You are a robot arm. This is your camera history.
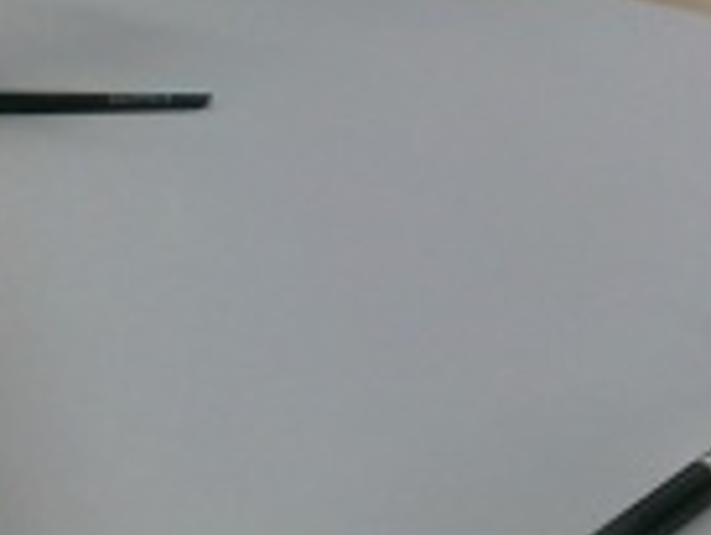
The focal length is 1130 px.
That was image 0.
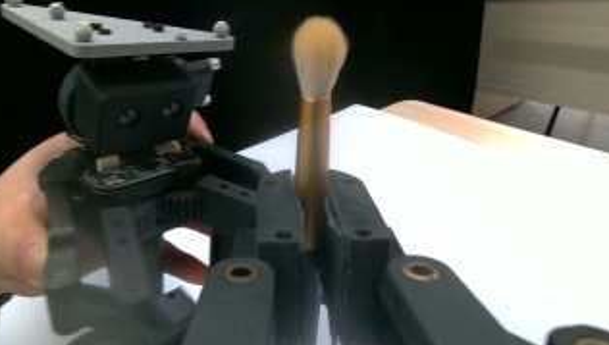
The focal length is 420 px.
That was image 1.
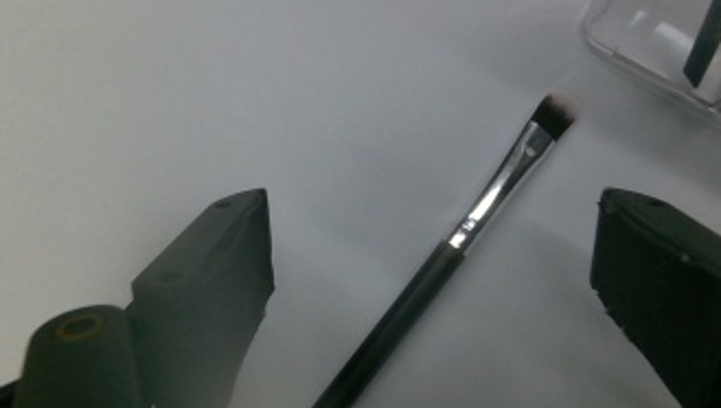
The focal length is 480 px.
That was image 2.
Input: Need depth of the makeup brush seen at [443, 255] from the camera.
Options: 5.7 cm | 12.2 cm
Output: 12.2 cm
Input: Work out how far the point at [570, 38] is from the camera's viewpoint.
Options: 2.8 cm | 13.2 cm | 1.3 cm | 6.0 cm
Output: 13.2 cm
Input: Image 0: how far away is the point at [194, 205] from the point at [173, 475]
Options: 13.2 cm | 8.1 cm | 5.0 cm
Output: 13.2 cm
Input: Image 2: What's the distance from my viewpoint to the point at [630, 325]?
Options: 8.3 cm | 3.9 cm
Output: 8.3 cm
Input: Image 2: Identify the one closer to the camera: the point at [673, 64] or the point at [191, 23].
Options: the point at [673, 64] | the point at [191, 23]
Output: the point at [673, 64]
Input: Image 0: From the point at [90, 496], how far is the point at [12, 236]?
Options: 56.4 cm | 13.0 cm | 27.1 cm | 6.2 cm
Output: 13.0 cm
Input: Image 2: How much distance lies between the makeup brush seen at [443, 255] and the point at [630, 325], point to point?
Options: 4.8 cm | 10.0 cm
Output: 4.8 cm
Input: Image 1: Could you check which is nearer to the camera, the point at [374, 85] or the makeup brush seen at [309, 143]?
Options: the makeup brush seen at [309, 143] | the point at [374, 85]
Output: the makeup brush seen at [309, 143]
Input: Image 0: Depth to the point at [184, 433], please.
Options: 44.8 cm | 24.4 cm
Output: 24.4 cm
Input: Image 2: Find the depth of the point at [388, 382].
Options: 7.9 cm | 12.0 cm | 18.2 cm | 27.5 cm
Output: 12.0 cm
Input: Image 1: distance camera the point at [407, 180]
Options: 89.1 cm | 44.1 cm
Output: 44.1 cm
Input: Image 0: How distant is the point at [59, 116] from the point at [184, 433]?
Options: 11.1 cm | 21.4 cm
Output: 21.4 cm
